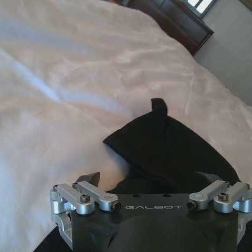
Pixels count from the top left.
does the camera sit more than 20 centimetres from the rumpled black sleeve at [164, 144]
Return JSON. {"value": true}
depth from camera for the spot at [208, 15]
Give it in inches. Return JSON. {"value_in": 115.2}
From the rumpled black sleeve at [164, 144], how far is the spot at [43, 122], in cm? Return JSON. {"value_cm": 16.0}
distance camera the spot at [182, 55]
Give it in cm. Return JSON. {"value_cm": 105.0}
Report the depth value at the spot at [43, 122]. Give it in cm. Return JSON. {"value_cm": 21.3}
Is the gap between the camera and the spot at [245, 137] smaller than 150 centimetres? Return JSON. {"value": true}
